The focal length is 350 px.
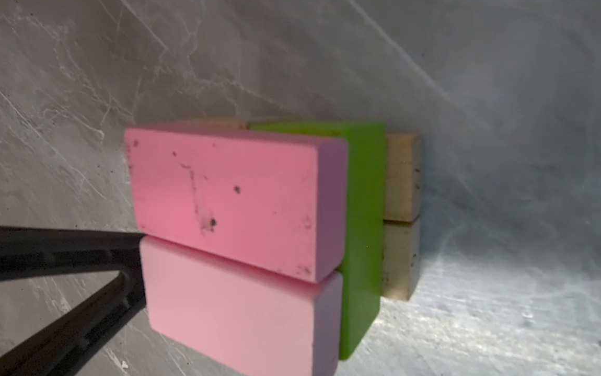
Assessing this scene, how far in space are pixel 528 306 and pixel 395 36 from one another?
0.09 metres

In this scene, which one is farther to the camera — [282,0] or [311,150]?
[282,0]

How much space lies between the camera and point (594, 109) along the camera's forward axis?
9.0cm

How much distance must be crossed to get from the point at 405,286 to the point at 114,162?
6.81 inches

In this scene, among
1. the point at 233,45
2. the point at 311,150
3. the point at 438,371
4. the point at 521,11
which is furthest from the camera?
the point at 233,45

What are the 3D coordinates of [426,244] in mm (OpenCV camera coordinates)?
(45, 19, 121)

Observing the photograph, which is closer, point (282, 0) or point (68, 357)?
point (68, 357)

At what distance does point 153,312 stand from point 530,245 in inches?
4.68

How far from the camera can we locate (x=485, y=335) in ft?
0.38

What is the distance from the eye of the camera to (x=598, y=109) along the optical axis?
8.9cm

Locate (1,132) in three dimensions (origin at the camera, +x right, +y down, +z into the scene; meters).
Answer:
(-0.209, -0.035, 0.272)

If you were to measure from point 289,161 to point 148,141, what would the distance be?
0.142ft

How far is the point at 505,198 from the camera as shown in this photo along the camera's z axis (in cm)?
10.5

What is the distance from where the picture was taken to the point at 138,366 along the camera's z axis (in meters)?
0.24

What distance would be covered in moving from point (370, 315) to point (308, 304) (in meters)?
0.04

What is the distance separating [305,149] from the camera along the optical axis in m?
0.07

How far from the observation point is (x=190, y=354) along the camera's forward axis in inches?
8.25

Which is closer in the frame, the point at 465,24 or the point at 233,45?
the point at 465,24

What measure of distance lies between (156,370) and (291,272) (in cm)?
20.4

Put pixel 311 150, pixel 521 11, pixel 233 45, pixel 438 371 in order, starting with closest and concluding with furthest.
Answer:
pixel 311 150 → pixel 521 11 → pixel 438 371 → pixel 233 45

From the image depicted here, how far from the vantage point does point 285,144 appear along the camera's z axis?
72 mm

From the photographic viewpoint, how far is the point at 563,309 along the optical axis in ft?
0.33

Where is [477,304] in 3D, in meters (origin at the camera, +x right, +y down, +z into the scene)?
(0.062, 0.038, 0.115)
